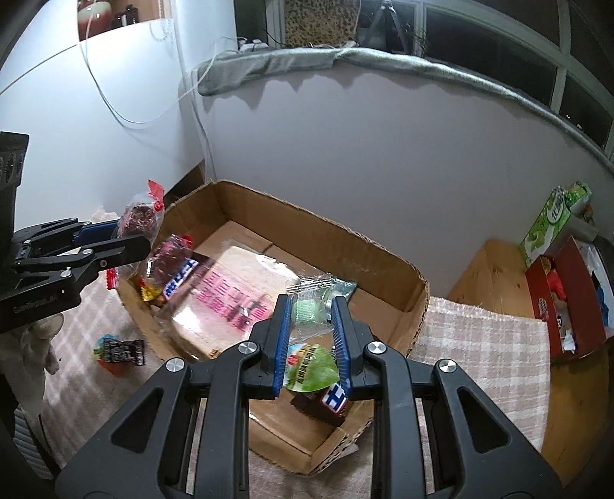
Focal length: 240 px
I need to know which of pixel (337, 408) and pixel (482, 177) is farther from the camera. pixel (482, 177)
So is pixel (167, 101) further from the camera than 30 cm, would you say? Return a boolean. true
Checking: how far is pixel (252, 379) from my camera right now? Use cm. 6.6
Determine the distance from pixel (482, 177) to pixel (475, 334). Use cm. 47.6
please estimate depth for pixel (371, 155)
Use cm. 54.8
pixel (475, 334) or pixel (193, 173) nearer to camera pixel (475, 334)
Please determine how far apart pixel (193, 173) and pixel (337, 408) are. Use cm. 82.3
